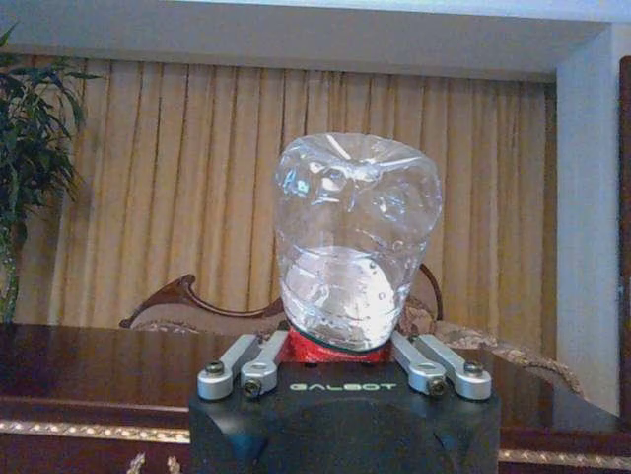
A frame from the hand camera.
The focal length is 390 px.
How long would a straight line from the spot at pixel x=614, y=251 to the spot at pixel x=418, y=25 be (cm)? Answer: ~148.7 centimetres.
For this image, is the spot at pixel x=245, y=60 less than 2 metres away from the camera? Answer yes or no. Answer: No.
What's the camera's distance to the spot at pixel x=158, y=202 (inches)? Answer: ~104.8 inches.
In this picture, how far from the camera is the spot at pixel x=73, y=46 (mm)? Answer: ~2490 millimetres.
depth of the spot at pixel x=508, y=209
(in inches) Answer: ~105.5 inches.
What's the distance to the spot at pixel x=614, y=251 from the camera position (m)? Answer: ~1.810 metres.
